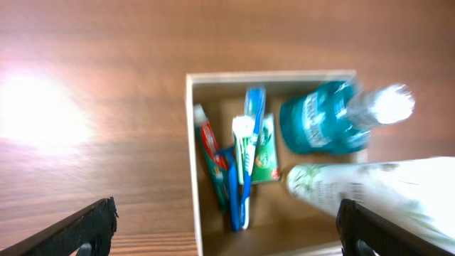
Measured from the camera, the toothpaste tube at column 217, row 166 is 0.308 m away.
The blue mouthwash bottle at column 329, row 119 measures 0.072 m across.
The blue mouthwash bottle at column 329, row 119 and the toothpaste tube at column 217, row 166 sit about 0.151 m from each other.
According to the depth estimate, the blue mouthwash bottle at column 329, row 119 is 0.234 m from the camera.
